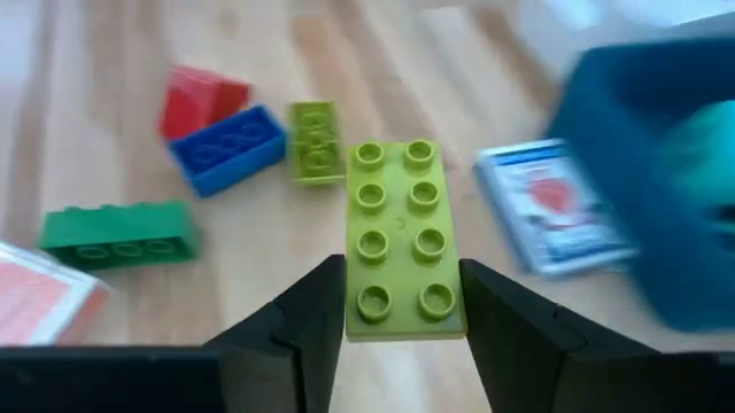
Any idea how wide the lime green brick seen at x=401, y=239 is? In centimeters, please. around 3.2 centimeters
So which is further, the loose bricks seen at x=218, y=145 or the lime green brick seen at x=401, y=239? the loose bricks
What's the spatial distance between the lime green brick seen at x=401, y=239 and the loose bricks seen at x=218, y=145? In centimeters, please. around 16.4 centimeters
